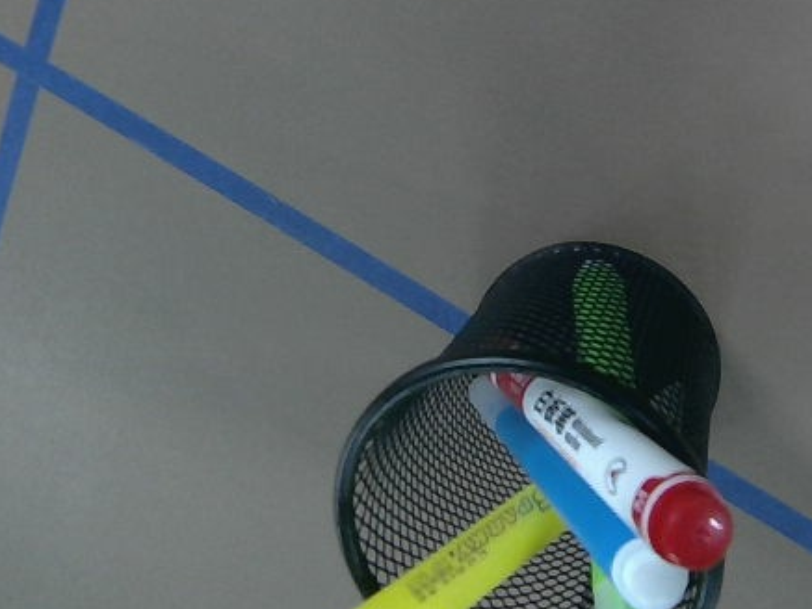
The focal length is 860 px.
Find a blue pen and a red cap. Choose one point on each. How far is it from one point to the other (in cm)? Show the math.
Blue pen: pixel (651, 582), depth ≈ 15.7 cm
Red cap: pixel (688, 520), depth ≈ 14.5 cm
Gap across the image ≈ 1.6 cm
Depth gap = 15.7 - 14.5 = 1.2 cm
Straight-line distance = sqrt(gap across the image^2 + depth gap^2) = sqrt(1.6^2 + 1.2^2) = 2.0 cm
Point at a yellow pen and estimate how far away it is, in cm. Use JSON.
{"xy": [461, 572], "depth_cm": 20.4}
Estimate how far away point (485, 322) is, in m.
0.221
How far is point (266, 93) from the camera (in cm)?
28.6
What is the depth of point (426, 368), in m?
0.188
